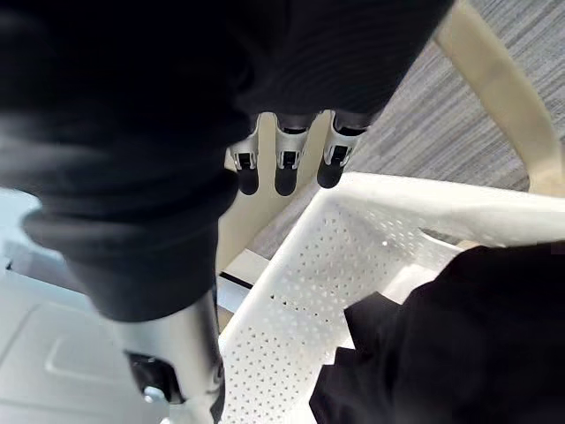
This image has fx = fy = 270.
Along the viewing direction, how far away is the clothes seen at [441, 354] (inches)? Answer: approx. 6.6 inches
Give me the depth of the spot at pixel [455, 217]. In inches, please. Answer: approx. 6.6 inches
